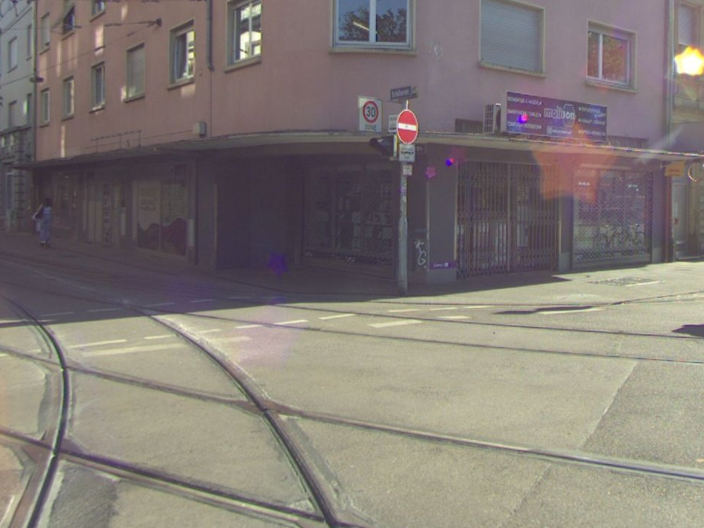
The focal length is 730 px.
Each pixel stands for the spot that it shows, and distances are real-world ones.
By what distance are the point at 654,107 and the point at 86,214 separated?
1917cm

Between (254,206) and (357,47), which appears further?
(254,206)

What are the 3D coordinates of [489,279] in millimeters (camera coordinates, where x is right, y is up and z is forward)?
(2785, -290, 14852)

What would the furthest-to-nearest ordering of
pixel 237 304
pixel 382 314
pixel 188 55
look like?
pixel 188 55 → pixel 237 304 → pixel 382 314

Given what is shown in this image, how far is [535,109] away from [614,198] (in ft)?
17.5

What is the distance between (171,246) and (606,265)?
37.0ft

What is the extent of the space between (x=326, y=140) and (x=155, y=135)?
8.12 metres

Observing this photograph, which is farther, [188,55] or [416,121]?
[188,55]

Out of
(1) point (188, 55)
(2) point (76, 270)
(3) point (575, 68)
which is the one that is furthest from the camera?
(1) point (188, 55)

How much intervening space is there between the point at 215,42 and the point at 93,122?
10.1 metres

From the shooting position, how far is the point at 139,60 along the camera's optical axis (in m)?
22.1

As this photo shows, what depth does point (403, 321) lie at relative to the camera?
9.14 metres

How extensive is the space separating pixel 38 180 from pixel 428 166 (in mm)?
23641

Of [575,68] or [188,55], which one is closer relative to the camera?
[575,68]

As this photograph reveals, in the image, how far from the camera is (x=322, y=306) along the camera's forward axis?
34.0 feet

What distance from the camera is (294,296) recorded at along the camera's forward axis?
11.4 metres

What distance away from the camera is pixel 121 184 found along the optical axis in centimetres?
2322

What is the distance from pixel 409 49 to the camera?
1453cm

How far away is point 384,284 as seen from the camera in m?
13.8

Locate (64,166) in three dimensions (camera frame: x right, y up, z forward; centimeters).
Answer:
(-1128, 367, 2878)

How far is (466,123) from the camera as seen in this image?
15.8m

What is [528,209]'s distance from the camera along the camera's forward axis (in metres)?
17.6

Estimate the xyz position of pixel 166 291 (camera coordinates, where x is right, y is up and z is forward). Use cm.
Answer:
(-300, -42, 1210)
